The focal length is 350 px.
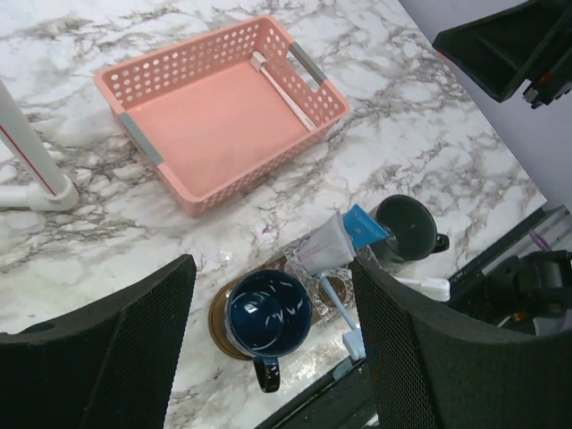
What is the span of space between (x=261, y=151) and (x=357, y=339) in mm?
326

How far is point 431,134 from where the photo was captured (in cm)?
69.5

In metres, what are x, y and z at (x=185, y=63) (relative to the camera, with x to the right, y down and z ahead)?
(-0.152, -0.229, 0.510)

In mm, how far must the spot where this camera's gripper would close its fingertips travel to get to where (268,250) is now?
353

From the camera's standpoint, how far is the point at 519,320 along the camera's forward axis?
59.5 centimetres

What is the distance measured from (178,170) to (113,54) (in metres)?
0.219

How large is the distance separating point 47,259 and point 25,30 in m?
0.349

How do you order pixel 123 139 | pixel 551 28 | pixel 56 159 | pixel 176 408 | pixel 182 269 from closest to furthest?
pixel 182 269
pixel 551 28
pixel 176 408
pixel 56 159
pixel 123 139

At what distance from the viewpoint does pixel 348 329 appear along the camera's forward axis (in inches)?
19.49

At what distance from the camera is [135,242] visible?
447 mm

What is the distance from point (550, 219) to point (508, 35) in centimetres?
62.5

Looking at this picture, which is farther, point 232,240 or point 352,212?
point 232,240

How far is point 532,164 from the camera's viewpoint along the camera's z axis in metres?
0.751

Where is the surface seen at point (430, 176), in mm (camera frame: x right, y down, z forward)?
(264, -79, 652)

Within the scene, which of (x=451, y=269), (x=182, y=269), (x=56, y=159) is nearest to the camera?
(x=182, y=269)

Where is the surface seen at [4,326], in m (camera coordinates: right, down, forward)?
(-0.307, 0.116, 0.374)

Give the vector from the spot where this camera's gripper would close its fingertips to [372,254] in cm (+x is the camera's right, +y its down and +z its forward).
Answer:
(10.8, 2.4, 27.5)

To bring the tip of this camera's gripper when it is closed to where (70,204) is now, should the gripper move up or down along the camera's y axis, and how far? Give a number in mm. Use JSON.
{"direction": "up", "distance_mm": 36}

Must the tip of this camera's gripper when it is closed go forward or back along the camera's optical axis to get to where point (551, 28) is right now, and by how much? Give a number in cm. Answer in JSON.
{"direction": "forward", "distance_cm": 6.9}

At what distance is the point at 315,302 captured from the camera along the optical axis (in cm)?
38.3

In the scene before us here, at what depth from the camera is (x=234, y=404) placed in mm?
417

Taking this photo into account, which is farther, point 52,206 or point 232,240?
point 232,240

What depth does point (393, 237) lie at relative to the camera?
1.735 ft

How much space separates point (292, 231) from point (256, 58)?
1.009 ft

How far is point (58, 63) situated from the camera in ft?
1.647

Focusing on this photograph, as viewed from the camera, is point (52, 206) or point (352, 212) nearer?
point (352, 212)

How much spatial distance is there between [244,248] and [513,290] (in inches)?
16.37
